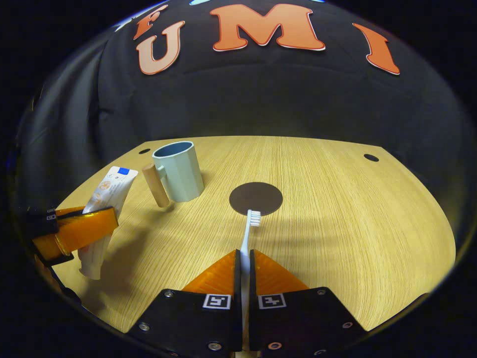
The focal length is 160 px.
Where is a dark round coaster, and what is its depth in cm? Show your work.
Pixel: (257, 197)
Opposite edges: (229, 196), (282, 200)
Size in pixels = √((282 − 229)² + (200 − 196)²) = 53 px
Real size ≈ 9.0 cm
Distance from the camera = focal length × real size / size in pixels = 160 × 9.0 / 53 = 27.2 cm
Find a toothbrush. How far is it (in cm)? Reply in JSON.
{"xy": [253, 222], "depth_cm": 18.0}
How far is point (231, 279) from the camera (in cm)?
9.0
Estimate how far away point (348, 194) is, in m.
0.252
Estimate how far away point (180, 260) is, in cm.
17.3
